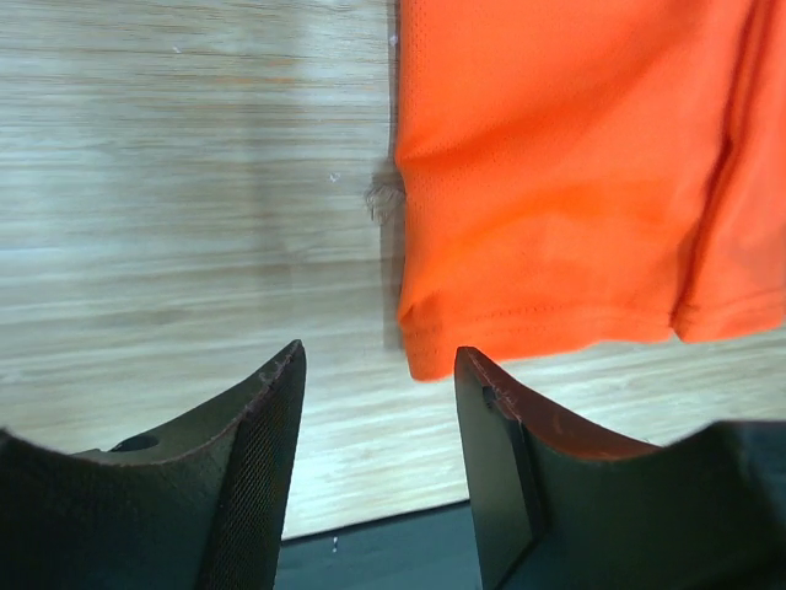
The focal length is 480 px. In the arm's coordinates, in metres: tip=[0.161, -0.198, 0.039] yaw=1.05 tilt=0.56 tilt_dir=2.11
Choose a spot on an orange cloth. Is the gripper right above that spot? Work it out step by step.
Orange cloth: pixel (591, 153)
Going straight down, the gripper lands at: (360, 318)
Error right in the image ~ 0.073 m
Error up in the image ~ 0.058 m
Image right, in the arm's axes = (cos(yaw), sin(yaw)) = (cos(1.05), sin(1.05)) = (0.498, 0.867)
Image up, in the arm's axes = (-sin(yaw), cos(yaw)) = (-0.867, 0.498)
Move = error right * image right + error up * image up = 0.073 * (0.498, 0.867) + 0.058 * (-0.867, 0.498) = (-0.014, 0.092) m
Target = tip + move = (0.161, -0.198) + (-0.014, 0.092) = (0.147, -0.106) m
Distance to move = sqrt((-0.014)**2 + 0.092**2) = 0.093 m
Lined up (within 0.02 m)? 0.093 >= 0.02, so no
